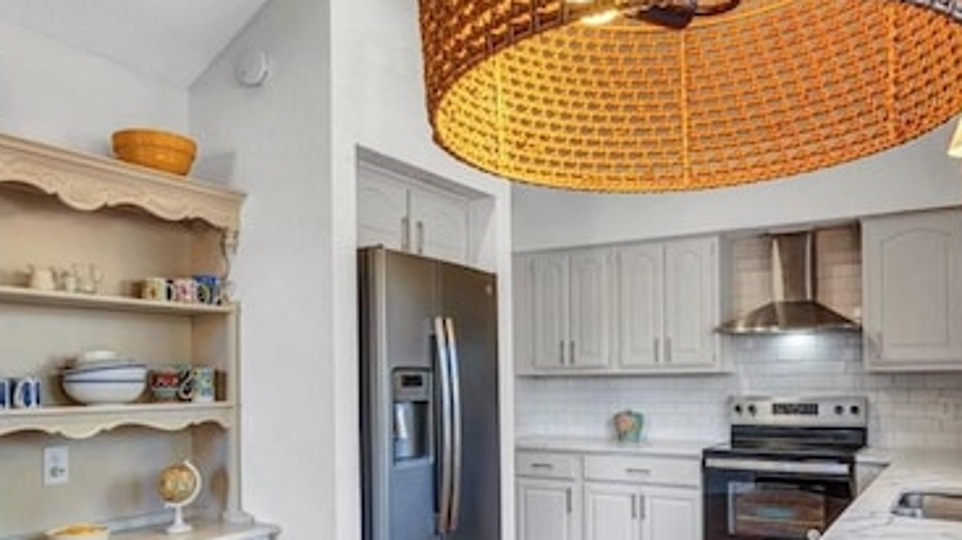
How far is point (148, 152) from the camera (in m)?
2.773
